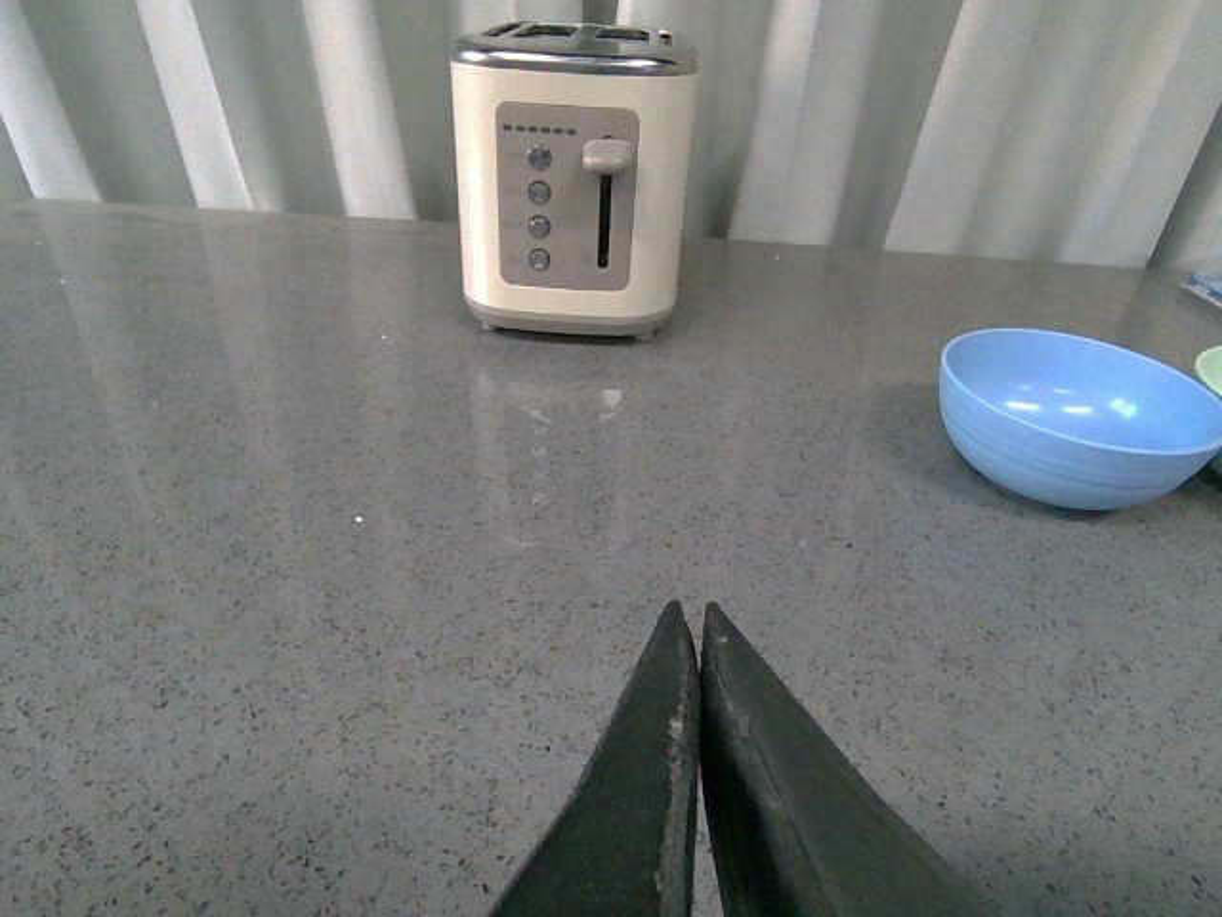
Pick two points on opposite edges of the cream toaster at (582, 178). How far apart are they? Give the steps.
Actual size ≈ 14.2 cm
Endpoints: (456, 172), (685, 184)
Size in the image = sqrt((685 - 456)^2 + (184 - 172)^2) = 229 px
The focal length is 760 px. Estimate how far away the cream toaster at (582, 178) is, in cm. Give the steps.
Depth = focal length * actual size / size in the image = 760 * 14.2 / 229 = 47.1 cm
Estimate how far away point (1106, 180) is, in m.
0.710
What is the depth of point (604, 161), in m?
0.428
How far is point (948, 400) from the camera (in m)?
0.383
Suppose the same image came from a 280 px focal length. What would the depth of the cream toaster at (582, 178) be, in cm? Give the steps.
Depth = focal length * actual size / size in the image = 280 * 14.2 / 229 = 17.4 cm
